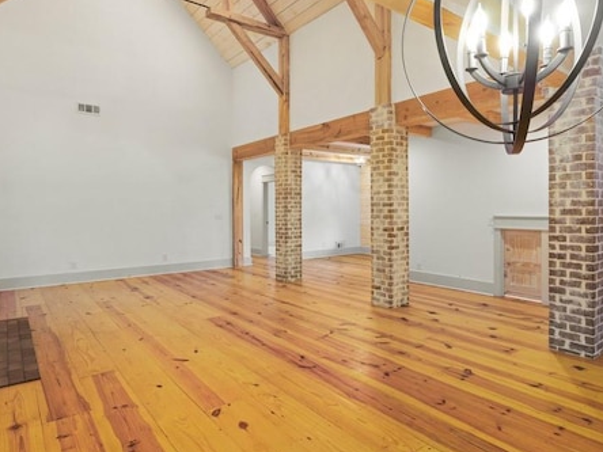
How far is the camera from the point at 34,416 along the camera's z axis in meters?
2.55

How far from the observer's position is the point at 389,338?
12.3 feet

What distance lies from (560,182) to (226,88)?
6.86 meters

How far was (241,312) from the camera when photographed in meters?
4.82

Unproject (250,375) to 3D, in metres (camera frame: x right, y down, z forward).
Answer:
(-0.38, 1.13, 3.04)

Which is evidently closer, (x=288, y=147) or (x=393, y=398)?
(x=393, y=398)

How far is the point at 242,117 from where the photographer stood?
8107 mm

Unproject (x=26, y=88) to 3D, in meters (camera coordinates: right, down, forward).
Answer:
(-4.37, -2.19, 6.43)

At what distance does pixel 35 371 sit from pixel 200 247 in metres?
5.02

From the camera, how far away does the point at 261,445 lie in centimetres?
215

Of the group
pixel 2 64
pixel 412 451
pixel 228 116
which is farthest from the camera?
pixel 228 116

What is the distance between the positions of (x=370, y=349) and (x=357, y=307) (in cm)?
145

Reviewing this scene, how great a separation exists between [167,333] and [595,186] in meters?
4.12

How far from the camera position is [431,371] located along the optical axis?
3002 mm

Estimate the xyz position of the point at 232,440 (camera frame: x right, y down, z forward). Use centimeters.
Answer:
(-37, 117, 221)

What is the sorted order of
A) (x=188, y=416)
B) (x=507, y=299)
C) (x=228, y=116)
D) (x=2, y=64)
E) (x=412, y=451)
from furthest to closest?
(x=228, y=116)
(x=2, y=64)
(x=507, y=299)
(x=188, y=416)
(x=412, y=451)

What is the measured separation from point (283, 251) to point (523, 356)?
164 inches

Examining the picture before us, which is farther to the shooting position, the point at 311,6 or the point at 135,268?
the point at 135,268

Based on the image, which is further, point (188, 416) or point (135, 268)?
point (135, 268)

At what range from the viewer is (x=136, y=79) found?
7396mm

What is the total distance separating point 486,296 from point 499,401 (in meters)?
3.21

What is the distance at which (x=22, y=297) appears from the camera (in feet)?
19.3

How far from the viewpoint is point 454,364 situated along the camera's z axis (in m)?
3.12
